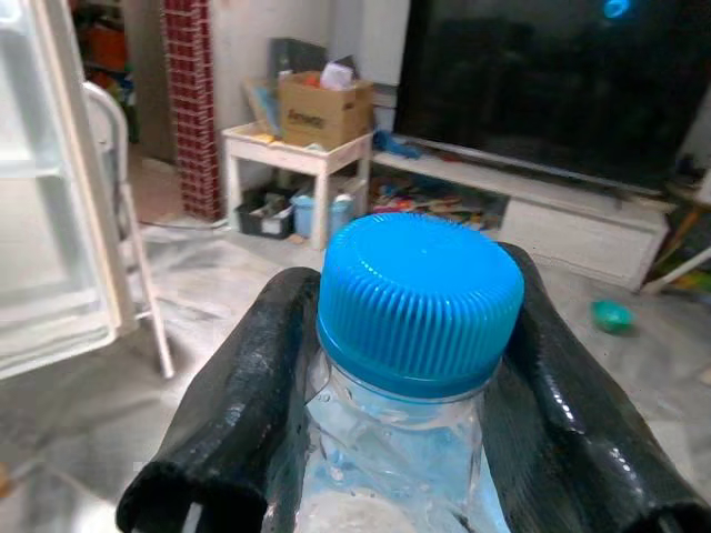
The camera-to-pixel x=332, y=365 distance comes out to 7.1 centimetres.
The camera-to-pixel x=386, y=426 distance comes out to 7.1 centimetres.
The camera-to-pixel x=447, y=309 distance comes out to 6.1 centimetres.
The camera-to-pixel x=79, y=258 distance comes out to 79.7 centimetres.
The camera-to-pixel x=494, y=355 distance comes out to 6.7 centimetres.
